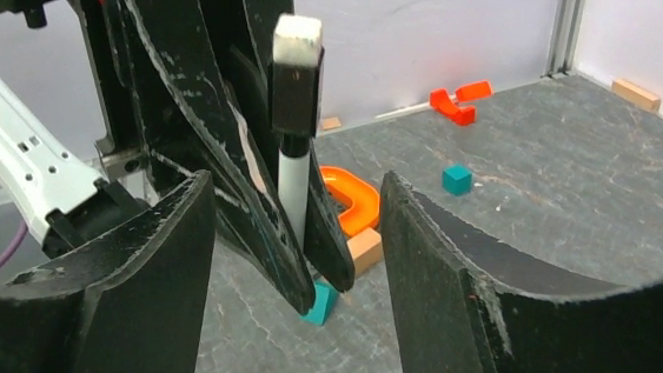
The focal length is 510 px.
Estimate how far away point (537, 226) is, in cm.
56.3
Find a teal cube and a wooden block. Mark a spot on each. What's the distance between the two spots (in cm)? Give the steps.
Teal cube: pixel (456, 174), depth ~ 61.4 cm
Wooden block: pixel (636, 94), depth ~ 77.3 cm
Offset in the image plane ~ 34.2 cm
Depth offset = 77.3 - 61.4 = 15.9 cm
Straight-line distance = sqrt(offset in the image plane**2 + depth offset**2) = sqrt(34.2**2 + 15.9**2) = 37.7 cm
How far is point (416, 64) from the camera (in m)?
0.842
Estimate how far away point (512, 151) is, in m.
0.686
